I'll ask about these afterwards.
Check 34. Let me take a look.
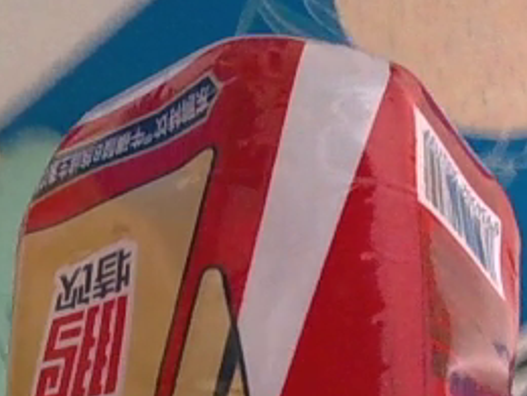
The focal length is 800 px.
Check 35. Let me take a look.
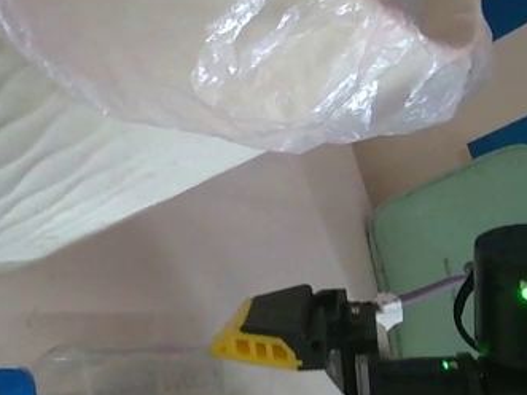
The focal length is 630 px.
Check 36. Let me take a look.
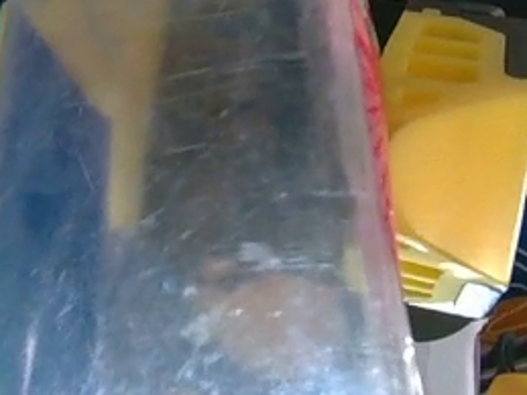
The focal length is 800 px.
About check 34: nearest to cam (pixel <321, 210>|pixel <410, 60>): Pixel <321, 210>
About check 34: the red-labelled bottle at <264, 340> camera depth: 7 centimeters
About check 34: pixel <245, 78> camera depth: 8 centimeters
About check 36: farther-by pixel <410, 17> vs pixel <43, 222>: 8 centimeters
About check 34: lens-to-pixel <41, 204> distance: 9 centimeters
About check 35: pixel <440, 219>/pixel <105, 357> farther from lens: Pixel <440, 219>
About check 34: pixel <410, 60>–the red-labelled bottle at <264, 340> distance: 62 centimeters
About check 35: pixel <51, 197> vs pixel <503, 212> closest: Pixel <51, 197>
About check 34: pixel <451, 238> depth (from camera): 8 centimeters
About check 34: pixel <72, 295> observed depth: 8 centimeters
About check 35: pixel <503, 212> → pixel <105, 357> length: 48 centimeters
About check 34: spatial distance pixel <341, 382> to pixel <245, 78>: 3 centimeters
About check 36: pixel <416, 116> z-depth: 12 centimeters
